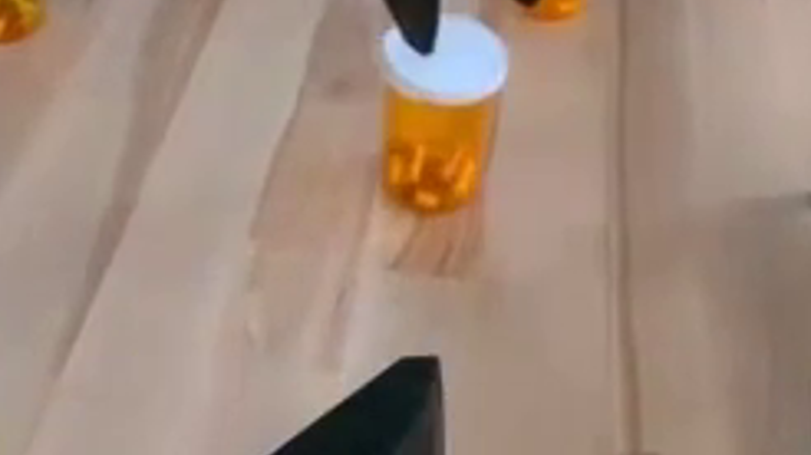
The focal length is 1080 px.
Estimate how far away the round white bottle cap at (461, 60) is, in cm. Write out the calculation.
Physical size ≈ 4.4 cm
Edge pixels: (384, 60), (506, 60)
Size in pixels = 506 - 384 = 122 px
Depth = focal length · physical size / size in pixels = 1080 · 4.4 / 122 = 39.0 cm
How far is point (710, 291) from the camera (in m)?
0.41
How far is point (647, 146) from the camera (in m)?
0.47
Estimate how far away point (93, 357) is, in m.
0.35
